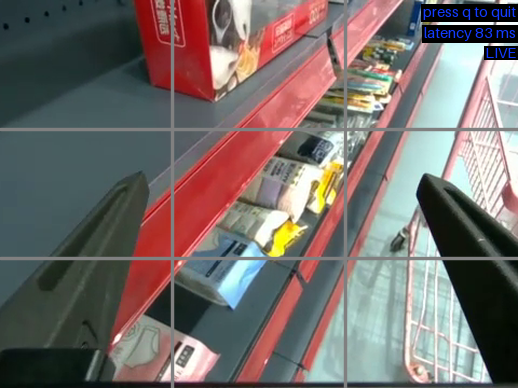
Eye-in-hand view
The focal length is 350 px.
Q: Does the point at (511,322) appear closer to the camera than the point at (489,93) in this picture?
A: yes
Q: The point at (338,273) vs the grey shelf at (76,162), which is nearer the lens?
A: grey shelf at (76,162)
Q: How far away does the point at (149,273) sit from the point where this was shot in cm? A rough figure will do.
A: 19
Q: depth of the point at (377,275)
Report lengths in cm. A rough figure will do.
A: 126
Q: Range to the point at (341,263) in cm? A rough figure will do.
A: 114
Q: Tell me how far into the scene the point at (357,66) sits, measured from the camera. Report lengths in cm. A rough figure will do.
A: 128
